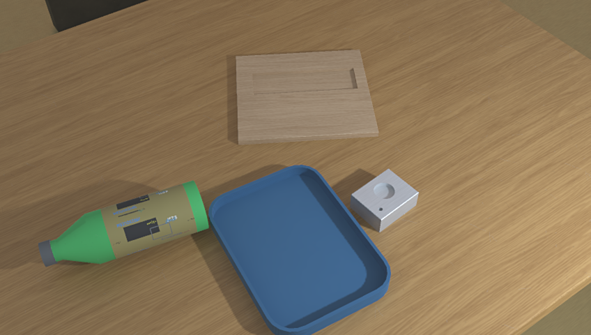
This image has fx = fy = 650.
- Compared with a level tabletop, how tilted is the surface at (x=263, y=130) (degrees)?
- 0 degrees
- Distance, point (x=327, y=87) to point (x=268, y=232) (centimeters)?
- 29 cm
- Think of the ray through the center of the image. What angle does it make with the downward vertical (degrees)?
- 42 degrees
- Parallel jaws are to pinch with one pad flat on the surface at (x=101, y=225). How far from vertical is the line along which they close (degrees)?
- 18 degrees
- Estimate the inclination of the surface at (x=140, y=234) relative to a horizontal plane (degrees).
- 63 degrees
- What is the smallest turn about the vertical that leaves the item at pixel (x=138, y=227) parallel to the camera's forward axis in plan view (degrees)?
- 68 degrees
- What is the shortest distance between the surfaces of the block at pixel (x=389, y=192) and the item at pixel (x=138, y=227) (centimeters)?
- 19 cm
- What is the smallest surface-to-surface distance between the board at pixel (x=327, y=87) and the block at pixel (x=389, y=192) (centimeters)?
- 9 cm
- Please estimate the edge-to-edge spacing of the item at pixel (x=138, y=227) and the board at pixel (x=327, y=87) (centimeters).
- 12 cm
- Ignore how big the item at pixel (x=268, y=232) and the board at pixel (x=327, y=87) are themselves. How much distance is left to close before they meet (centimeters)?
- 6 cm
